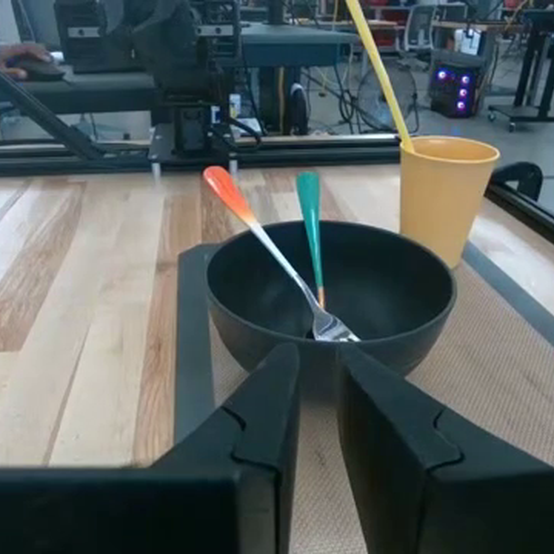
Which is nearer to the fingertips of the gripper, the green-handled utensil or the long yellow stick? -> green-handled utensil
Where does the yellow cup sit laterally compared with the fingertips (mm)? -> right 128
How far must the jaws travel forward to reach the level of the yellow cup (mm)? -> 299
